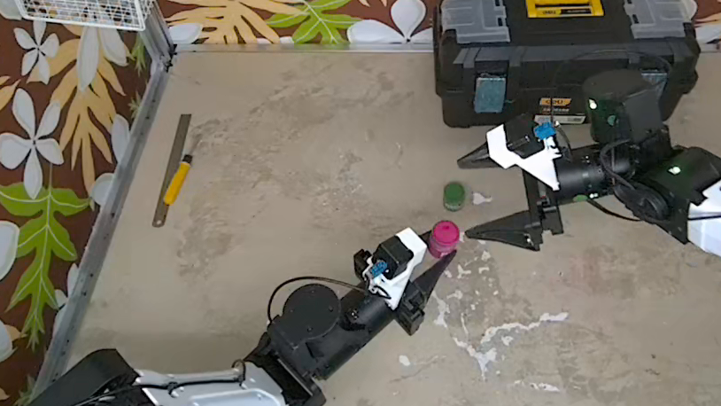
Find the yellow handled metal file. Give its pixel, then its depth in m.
(182, 165), 1.056 m
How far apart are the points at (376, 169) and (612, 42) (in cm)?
42.5
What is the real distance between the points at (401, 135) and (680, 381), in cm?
55.9
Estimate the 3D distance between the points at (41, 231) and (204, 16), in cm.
48.5
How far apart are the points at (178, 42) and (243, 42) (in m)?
0.123
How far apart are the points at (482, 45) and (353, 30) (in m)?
0.351
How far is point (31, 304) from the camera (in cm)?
87.9
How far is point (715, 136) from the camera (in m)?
1.110
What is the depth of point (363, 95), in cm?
117.1
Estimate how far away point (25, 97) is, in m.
0.856
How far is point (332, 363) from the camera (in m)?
0.687
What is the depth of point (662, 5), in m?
1.059
